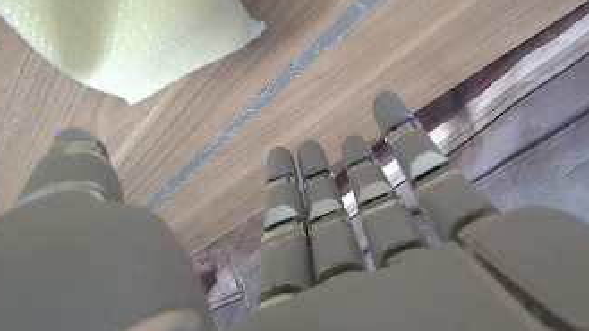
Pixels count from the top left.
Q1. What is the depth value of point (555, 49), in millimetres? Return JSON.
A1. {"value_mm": 427}

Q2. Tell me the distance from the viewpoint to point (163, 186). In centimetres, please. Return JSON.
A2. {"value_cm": 39.9}

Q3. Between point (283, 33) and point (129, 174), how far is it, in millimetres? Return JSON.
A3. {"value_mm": 185}

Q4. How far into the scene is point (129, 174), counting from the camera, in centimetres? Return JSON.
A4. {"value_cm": 34.4}

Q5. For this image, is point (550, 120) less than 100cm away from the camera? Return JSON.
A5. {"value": true}

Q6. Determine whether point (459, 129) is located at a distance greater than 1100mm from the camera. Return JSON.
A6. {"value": false}

